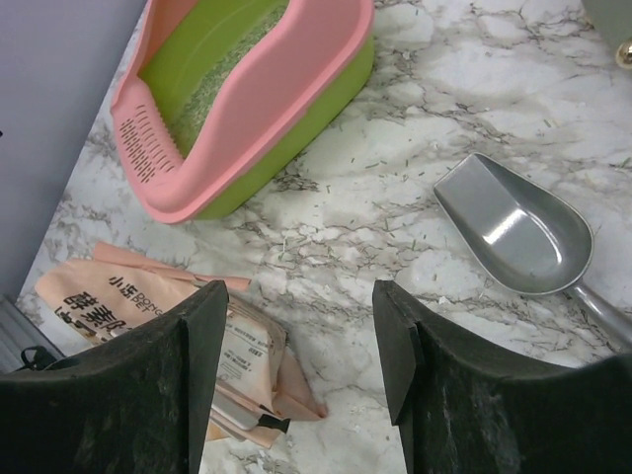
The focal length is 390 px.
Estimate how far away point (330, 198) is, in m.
0.450
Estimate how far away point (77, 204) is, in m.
0.705
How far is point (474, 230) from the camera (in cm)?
35.1
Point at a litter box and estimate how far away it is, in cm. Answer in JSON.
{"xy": [233, 83], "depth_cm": 36.1}
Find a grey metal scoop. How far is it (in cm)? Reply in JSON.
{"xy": [529, 239], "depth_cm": 34.1}
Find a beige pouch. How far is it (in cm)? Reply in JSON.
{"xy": [111, 293], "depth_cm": 37.0}
